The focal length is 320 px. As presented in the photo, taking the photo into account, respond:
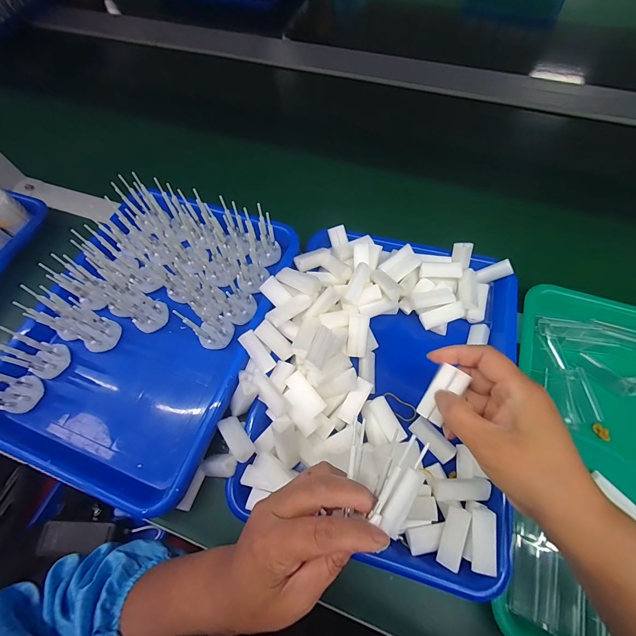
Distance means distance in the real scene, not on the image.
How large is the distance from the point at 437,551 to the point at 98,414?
1.158 feet

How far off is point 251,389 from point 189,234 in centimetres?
21.5

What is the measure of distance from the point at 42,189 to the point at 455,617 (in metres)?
0.77

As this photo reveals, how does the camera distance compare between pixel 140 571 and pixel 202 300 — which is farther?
pixel 202 300

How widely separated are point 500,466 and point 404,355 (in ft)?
0.59

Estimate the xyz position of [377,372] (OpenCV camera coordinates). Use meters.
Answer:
(0.066, 0.061, 0.355)

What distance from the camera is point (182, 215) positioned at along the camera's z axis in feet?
1.29

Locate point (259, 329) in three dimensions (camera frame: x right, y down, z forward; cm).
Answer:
(-6.1, 1.2, 33.6)

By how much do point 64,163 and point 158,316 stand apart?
0.47 meters

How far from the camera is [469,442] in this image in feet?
0.68

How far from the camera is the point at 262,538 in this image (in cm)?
19.4

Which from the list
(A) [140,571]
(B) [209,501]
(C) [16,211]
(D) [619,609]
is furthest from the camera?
(C) [16,211]

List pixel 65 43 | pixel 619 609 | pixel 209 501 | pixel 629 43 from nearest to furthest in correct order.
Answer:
pixel 619 609
pixel 209 501
pixel 65 43
pixel 629 43

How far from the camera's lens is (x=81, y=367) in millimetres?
360

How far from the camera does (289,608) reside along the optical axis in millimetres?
196

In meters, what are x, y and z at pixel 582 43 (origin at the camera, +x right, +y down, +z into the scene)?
(1.205, -1.250, 1.463)

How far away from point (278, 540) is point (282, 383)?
15.2 centimetres

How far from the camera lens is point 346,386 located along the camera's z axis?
12.59 inches

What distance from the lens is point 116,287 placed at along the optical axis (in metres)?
0.38

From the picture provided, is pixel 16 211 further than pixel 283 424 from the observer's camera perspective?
Yes

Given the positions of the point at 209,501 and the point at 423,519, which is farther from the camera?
the point at 209,501

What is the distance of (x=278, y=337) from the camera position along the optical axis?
345 millimetres

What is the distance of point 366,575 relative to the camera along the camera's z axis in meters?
0.29
